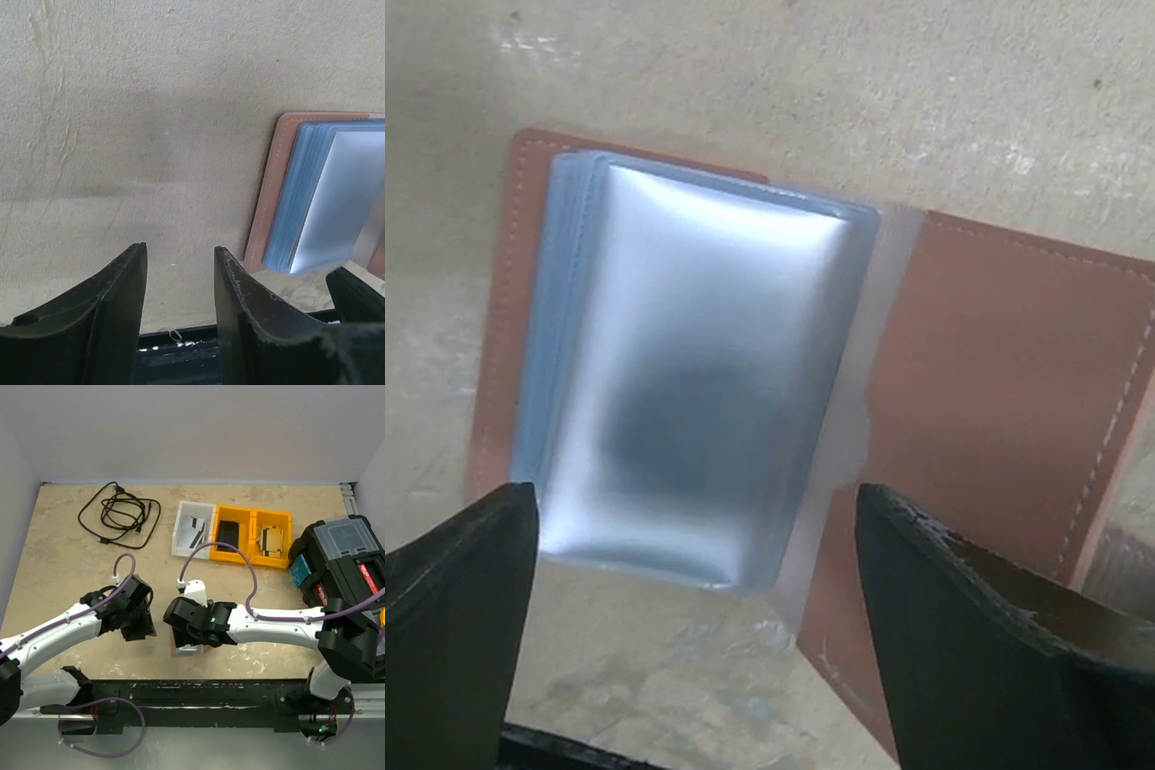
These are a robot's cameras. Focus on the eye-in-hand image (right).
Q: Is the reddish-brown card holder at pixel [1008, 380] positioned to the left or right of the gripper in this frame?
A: right
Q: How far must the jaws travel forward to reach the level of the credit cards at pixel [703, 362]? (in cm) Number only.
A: 3.9
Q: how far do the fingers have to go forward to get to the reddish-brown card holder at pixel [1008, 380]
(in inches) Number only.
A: 0.4
